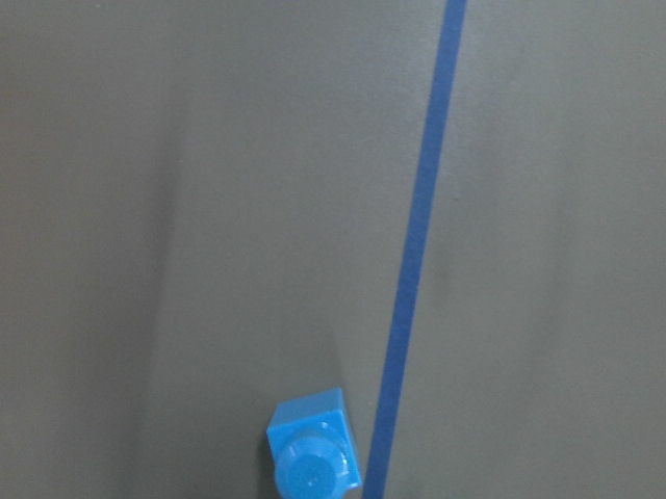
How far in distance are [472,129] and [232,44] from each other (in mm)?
123

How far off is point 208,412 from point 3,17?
0.707 ft

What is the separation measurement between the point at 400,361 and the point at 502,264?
66mm

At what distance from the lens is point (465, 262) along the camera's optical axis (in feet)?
0.74

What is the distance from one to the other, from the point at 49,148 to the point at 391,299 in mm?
178

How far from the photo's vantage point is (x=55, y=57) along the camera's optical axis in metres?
0.23

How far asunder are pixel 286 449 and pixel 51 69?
0.680 ft

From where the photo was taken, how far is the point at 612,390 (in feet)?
0.73

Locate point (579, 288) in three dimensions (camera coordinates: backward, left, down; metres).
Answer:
(-0.226, -0.115, 0.019)

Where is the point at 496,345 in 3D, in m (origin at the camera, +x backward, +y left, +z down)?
(-0.225, -0.076, 0.046)

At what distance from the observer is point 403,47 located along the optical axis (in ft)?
0.76

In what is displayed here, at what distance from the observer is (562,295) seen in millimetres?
226

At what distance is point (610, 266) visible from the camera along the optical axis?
22.6 centimetres

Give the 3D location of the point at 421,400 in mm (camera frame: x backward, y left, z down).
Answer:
(-223, -41, 71)

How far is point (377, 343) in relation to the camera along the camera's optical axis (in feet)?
0.74

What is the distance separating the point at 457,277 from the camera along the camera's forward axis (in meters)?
0.23

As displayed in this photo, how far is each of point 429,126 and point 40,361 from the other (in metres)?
0.21

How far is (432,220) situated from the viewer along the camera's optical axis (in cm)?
22.8
